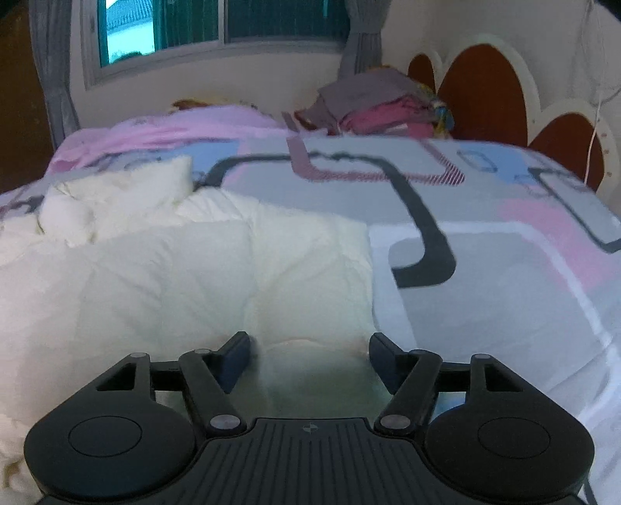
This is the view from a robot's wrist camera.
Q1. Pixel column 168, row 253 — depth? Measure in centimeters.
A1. Its depth is about 19.8 cm.

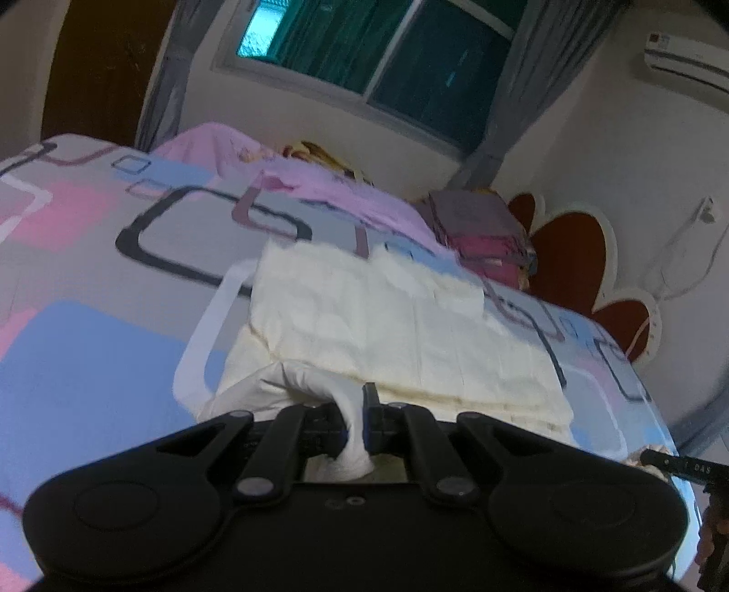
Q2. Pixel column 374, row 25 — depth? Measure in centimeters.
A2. Its depth is about 136.8 cm.

